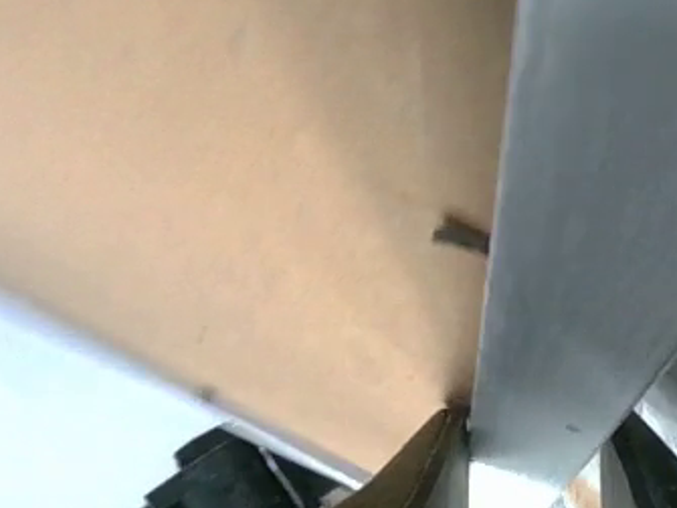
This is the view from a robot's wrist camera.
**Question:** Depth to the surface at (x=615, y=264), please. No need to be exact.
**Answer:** 0.07 m

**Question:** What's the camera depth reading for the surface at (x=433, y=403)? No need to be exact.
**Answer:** 0.17 m

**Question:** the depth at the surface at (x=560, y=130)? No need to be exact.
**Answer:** 0.06 m

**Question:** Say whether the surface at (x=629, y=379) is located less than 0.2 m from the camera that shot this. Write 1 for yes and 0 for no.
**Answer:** 1

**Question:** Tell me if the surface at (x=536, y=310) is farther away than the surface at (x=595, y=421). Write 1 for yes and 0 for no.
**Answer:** 0

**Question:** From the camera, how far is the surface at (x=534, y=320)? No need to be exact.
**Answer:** 0.09 m

